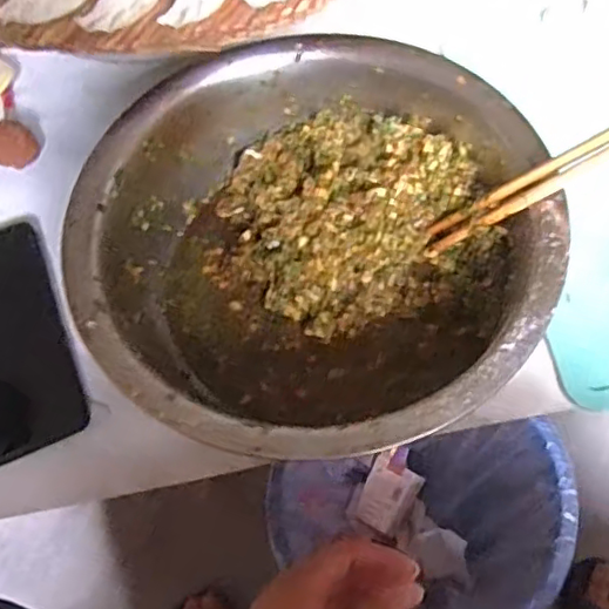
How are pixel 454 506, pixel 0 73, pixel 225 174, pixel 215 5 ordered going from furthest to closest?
1. pixel 454 506
2. pixel 0 73
3. pixel 225 174
4. pixel 215 5

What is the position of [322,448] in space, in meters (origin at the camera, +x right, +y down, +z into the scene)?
(0.009, 0.066, 0.314)

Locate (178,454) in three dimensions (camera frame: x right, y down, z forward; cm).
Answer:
(-7.7, 9.2, 43.1)

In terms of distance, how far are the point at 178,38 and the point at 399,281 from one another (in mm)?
195

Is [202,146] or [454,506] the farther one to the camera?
[454,506]

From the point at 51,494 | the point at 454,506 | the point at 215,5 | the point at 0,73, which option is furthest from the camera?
the point at 454,506

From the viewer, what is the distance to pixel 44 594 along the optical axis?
0.907 m

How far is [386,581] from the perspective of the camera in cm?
37.8

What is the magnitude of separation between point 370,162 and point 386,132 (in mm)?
25

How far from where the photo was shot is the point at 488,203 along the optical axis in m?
0.395

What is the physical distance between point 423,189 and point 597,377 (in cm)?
16.4

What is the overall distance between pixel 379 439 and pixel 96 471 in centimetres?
20.2

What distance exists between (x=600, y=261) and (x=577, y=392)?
0.093m

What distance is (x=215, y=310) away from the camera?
44.6cm

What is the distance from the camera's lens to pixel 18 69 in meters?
0.570

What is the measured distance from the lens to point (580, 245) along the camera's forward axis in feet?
1.444

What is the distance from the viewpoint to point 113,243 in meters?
0.409

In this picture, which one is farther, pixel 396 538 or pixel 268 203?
pixel 396 538

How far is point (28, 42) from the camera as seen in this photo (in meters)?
0.400

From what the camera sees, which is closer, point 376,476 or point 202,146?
point 202,146

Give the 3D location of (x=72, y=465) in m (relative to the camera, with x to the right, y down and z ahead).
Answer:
(-0.140, 0.097, 0.429)

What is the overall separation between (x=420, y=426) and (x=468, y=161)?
197 mm

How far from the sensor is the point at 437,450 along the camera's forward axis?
0.771 m
